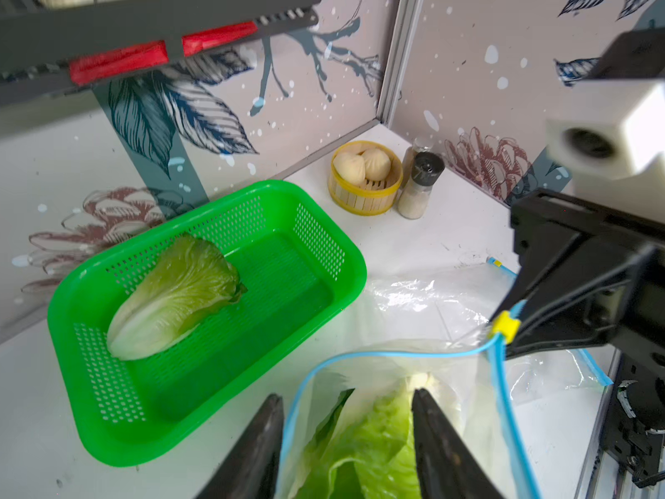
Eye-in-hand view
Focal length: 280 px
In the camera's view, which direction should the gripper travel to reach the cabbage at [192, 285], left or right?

left

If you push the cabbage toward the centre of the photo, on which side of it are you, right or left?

left

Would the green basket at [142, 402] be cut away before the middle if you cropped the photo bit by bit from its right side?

no

